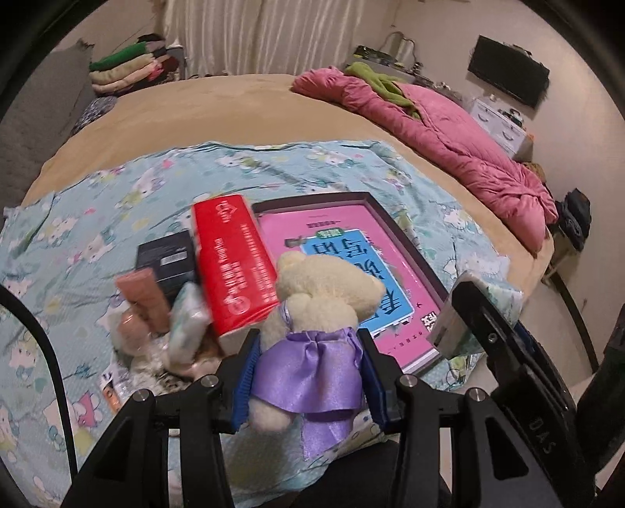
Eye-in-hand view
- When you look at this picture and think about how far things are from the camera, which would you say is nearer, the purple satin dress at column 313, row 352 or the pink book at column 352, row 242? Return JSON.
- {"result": "purple satin dress"}
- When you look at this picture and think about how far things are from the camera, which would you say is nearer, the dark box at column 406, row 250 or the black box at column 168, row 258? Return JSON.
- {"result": "black box"}
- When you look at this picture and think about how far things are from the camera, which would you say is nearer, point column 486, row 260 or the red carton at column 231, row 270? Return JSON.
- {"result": "red carton at column 231, row 270"}
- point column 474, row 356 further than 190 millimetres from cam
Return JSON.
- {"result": true}
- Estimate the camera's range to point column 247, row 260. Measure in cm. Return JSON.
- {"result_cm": 22.7}
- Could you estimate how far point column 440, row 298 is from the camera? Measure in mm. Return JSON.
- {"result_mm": 334}
